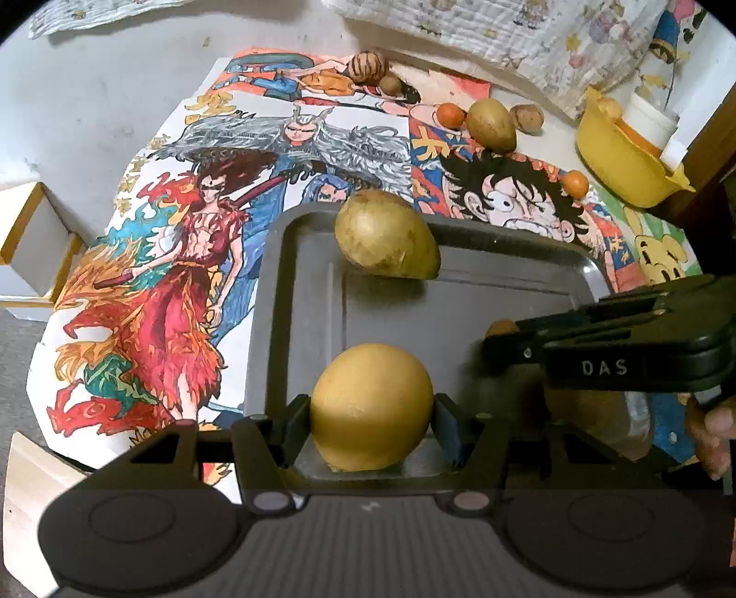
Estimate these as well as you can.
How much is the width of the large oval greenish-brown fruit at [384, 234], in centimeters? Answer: about 6.5 centimeters
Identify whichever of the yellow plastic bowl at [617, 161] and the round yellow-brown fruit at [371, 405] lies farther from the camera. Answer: the yellow plastic bowl
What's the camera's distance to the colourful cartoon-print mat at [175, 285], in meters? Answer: about 0.204 meters
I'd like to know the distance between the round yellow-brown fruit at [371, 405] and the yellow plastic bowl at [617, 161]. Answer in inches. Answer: about 18.3 inches
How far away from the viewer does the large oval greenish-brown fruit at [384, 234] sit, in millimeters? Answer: about 200 millimeters
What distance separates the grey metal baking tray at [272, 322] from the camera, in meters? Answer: about 0.191 meters
